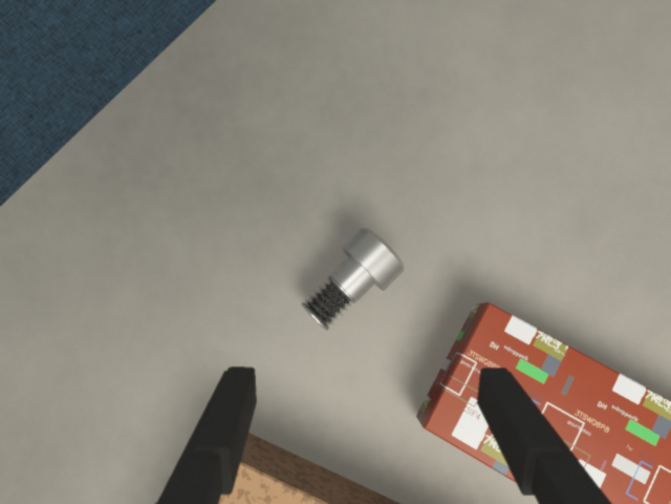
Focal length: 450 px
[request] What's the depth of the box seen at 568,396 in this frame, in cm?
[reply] 20.5 cm
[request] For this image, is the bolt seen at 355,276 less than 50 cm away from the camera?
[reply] yep
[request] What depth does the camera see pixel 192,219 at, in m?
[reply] 0.258 m
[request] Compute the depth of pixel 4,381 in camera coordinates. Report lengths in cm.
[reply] 24.9 cm
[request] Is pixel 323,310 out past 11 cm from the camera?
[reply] yep
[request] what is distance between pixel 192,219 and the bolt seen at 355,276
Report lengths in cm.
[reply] 10.3 cm
